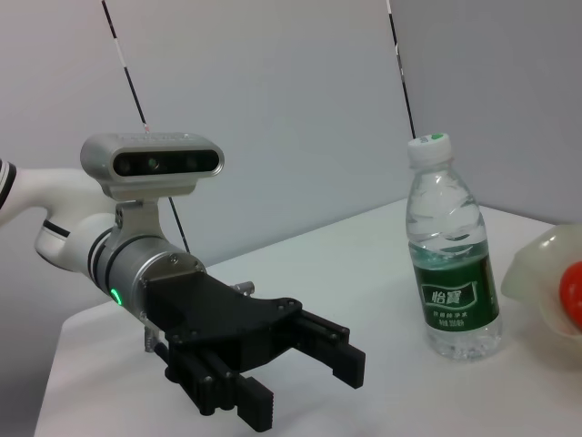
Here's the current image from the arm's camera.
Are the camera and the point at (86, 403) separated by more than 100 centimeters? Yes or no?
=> No
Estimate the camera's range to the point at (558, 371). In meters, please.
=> 0.404 meters
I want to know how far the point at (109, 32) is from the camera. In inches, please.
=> 29.4 inches
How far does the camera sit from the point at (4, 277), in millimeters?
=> 776 millimeters
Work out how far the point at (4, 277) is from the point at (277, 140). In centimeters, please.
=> 43.5 centimeters
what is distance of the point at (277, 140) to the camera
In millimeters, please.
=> 843 millimeters
